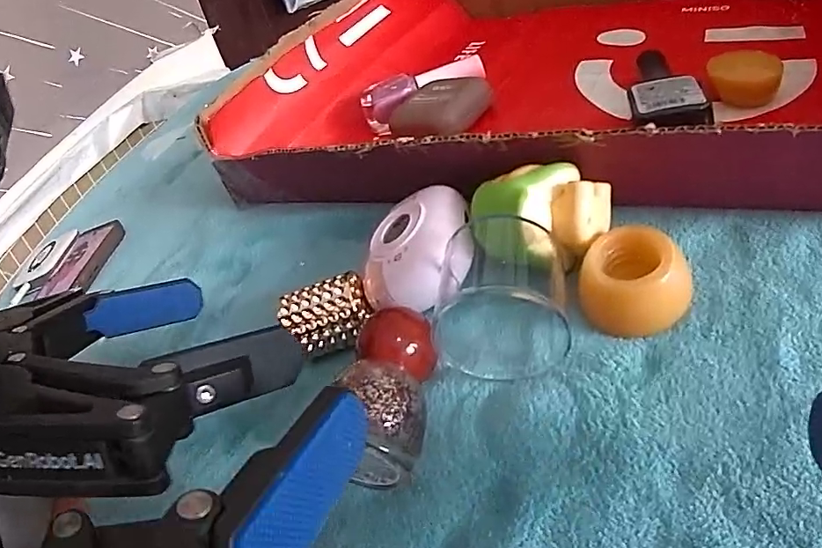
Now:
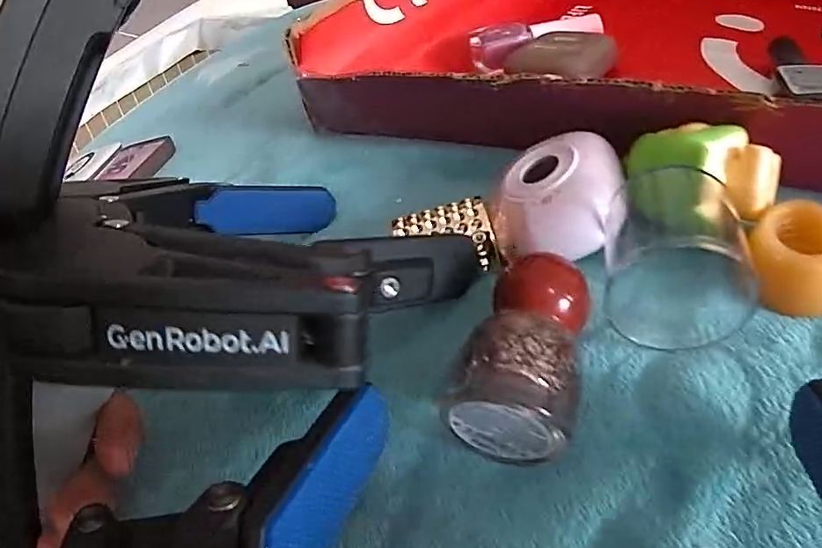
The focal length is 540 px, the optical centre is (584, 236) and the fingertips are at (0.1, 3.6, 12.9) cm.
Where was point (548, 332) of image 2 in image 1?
[389, 378]
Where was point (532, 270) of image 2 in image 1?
[383, 323]
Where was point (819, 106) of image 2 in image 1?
[635, 132]
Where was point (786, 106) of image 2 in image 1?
[604, 137]
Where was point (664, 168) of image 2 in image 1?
[490, 218]
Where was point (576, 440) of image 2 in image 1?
[423, 469]
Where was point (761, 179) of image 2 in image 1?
[583, 213]
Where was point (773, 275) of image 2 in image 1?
[598, 302]
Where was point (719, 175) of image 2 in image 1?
[538, 217]
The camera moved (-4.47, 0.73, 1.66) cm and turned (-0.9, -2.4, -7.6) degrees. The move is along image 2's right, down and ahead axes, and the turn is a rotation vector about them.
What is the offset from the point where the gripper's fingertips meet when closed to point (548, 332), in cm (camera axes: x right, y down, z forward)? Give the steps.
Same point in image 1: (389, 378)
Lens distortion: too large to triangulate
Depth by eye ≈ 12.4 cm
Right of the camera = (x - centre x) × depth / focal length = (548 - 584) × 12.4 / 540 = -0.8 cm
Down from the camera = (y - centre y) × depth / focal length = (332 - 236) × 12.4 / 540 = 2.2 cm
Offset = (right, down, depth) - fingertips = (-0.8, 2.2, 12.4) - (0.1, 3.6, 12.9) = (-0.9, -1.4, -0.5) cm
If I closed now, would that point be between the fingertips? maybe
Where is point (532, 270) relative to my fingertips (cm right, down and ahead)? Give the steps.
Same point in image 1: (383, 323)
Lens distortion: too large to triangulate
Depth by eye ≈ 14.2 cm
Right of the camera = (x - centre x) × depth / focal length = (532 - 584) × 14.2 / 540 = -1.4 cm
Down from the camera = (y - centre y) × depth / focal length = (270 - 236) × 14.2 / 540 = 0.9 cm
Offset = (right, down, depth) - fingertips = (-1.4, 0.9, 14.2) - (0.1, 3.6, 12.9) = (-1.5, -2.7, 1.3) cm
If I closed now, would that point be between the fingertips? no
